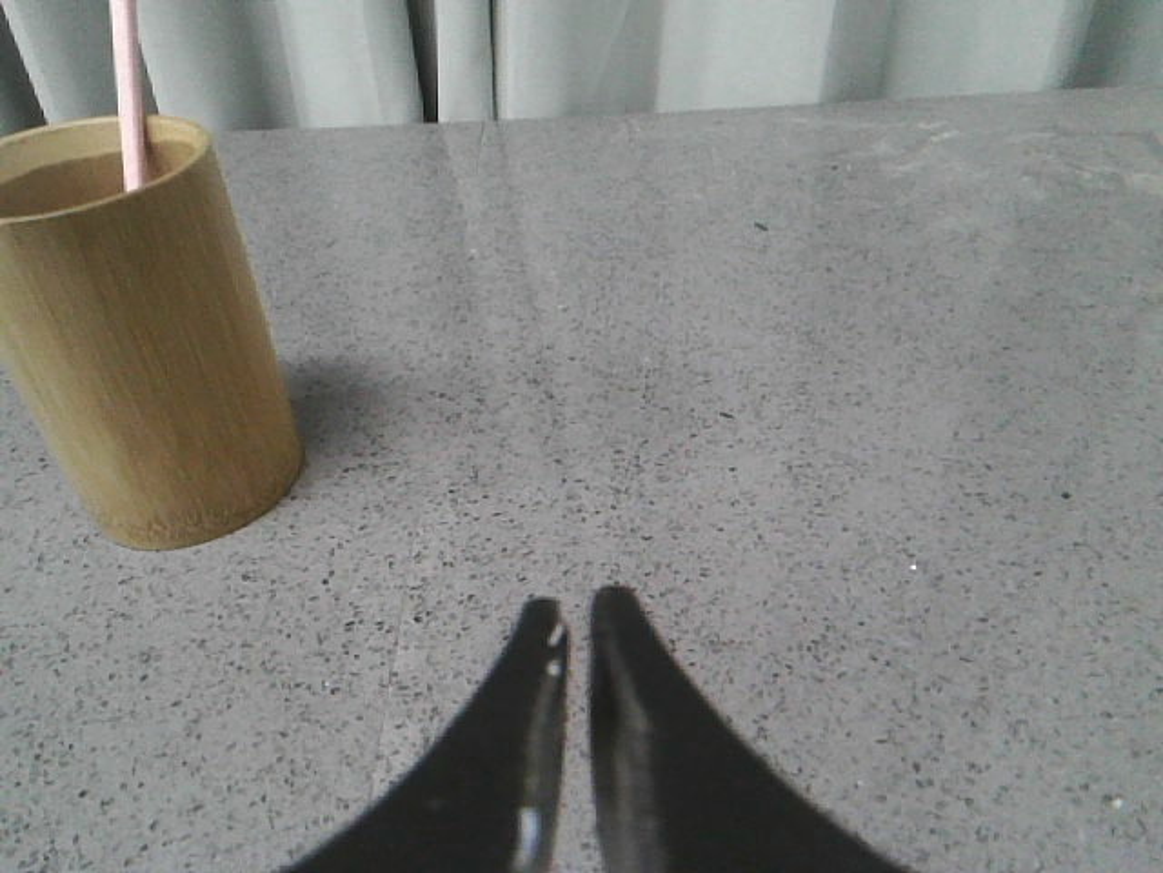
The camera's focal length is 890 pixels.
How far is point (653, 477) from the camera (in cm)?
34.1
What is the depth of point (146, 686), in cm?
27.5
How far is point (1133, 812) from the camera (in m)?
0.232
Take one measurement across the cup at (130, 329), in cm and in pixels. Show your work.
Real span ~ 14.7 cm
Opposite edges: (69, 124), (194, 542)
Apparent span = sqrt((194 - 69)**2 + (542 - 124)**2) = 436 px
